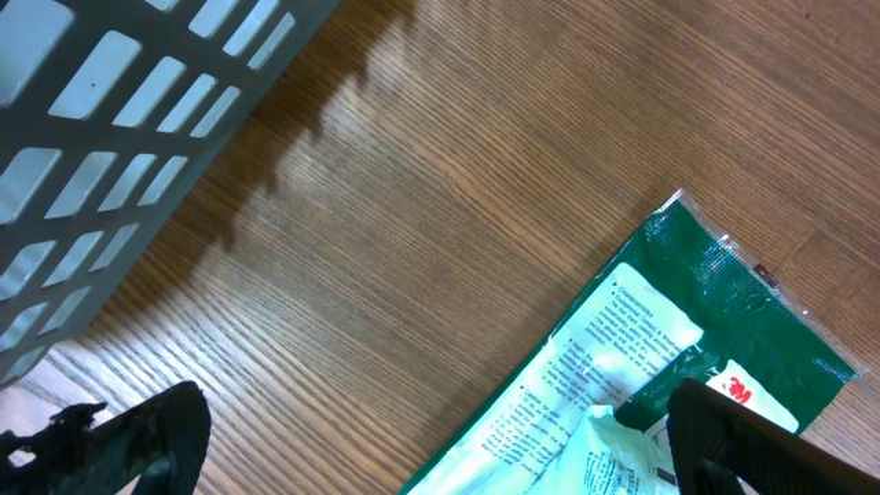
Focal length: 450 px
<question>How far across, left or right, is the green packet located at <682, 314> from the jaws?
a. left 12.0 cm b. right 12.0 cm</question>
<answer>b</answer>
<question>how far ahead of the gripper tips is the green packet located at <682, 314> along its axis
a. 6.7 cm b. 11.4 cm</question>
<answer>b</answer>
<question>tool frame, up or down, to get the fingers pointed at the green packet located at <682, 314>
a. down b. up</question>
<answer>a</answer>
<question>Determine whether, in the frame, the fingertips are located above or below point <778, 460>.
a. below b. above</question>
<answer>b</answer>
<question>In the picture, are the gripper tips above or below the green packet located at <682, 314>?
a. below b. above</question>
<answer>a</answer>
